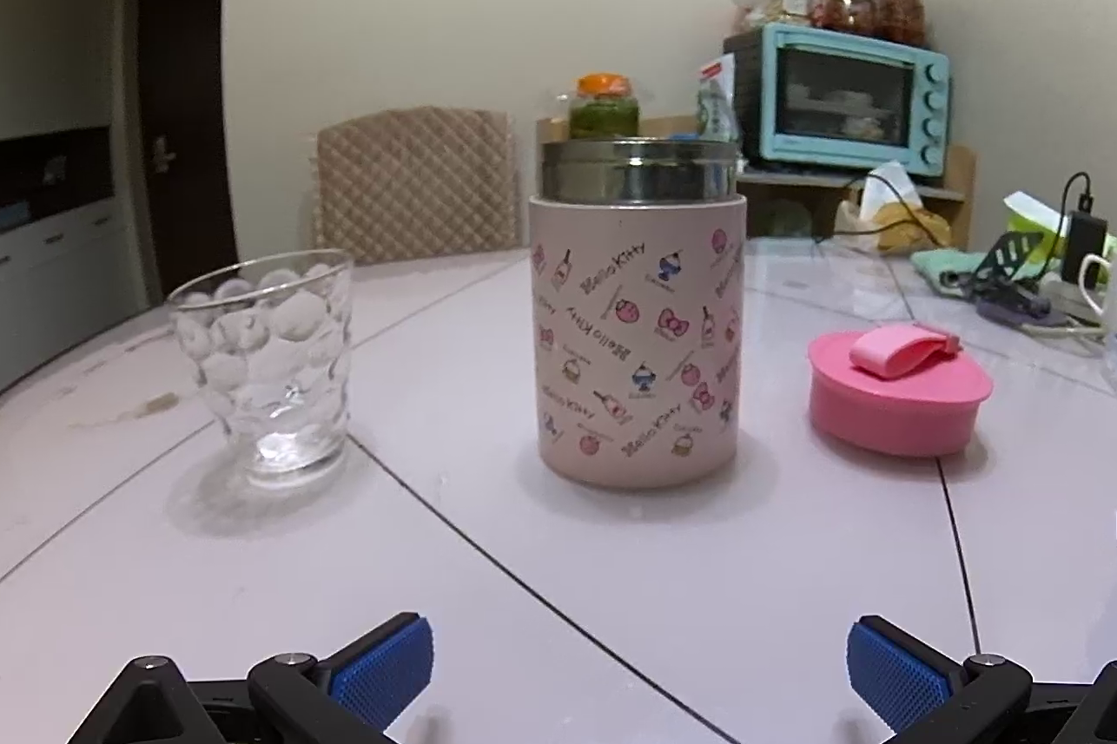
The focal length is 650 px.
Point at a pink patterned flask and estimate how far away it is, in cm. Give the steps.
Pixel: (637, 340)
Edges: (532, 313), (742, 313)
Size in the image = 742 - 532 = 210 px
Actual size: about 7.8 cm
Distance = focal length * actual size / size in the image = 650 * 7.8 / 210 = 24.1 cm
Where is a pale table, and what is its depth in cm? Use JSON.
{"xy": [550, 583], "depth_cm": 20.4}
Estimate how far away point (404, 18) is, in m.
1.103
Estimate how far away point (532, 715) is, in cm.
15.7
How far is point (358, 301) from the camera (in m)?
0.515
